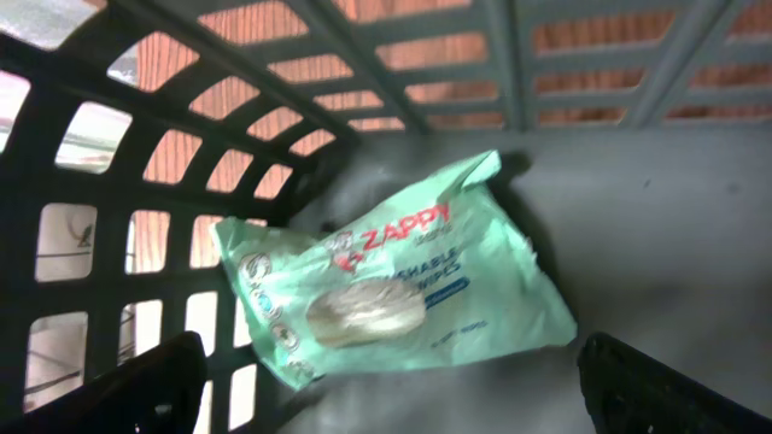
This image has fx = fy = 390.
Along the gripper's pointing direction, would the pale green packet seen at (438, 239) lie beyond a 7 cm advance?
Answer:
no
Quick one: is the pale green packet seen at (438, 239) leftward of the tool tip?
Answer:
no
